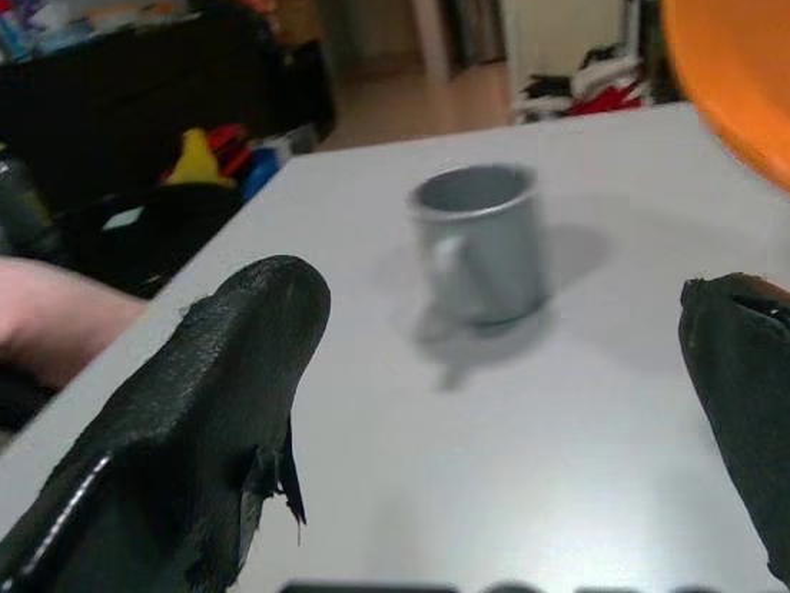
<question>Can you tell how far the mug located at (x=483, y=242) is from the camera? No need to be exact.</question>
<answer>approx. 33 centimetres</answer>
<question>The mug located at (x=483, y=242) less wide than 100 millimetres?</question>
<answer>yep</answer>
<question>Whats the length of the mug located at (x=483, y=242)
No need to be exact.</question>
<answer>approx. 10 centimetres</answer>
